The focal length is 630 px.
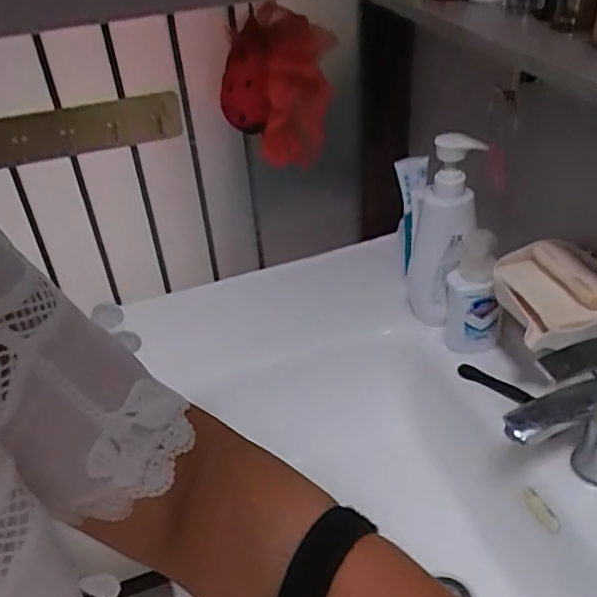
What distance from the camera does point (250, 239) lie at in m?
0.942

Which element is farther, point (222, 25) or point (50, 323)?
point (222, 25)

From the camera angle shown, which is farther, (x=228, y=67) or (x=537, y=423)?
(x=228, y=67)

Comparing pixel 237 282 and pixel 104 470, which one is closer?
pixel 104 470

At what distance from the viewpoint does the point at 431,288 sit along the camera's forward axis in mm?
782

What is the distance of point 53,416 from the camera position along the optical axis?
0.263 metres

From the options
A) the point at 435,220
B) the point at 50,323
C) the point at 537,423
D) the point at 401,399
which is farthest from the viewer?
the point at 401,399

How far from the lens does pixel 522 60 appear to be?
1.658 feet

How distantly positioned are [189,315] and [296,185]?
0.798 feet

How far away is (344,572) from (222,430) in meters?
0.100

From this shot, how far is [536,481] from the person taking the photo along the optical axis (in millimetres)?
652

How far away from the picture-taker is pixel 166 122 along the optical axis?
2.661 feet

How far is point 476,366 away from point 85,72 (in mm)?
580

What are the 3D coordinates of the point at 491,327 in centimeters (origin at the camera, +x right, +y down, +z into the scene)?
(22.7, 3.4, 73.8)

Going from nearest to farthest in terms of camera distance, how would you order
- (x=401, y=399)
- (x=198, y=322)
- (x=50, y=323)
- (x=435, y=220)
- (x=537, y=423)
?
(x=50, y=323) → (x=537, y=423) → (x=435, y=220) → (x=401, y=399) → (x=198, y=322)

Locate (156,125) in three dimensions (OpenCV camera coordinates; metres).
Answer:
(-0.181, -0.220, 0.811)

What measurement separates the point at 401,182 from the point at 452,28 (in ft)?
0.698

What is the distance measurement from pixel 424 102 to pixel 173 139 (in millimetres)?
322

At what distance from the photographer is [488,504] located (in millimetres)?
683

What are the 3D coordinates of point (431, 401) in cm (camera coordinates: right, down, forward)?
(16.7, 12.9, 78.5)

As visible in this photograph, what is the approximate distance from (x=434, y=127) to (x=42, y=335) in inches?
26.31

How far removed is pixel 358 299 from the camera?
2.864ft

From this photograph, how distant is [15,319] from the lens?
0.249 m
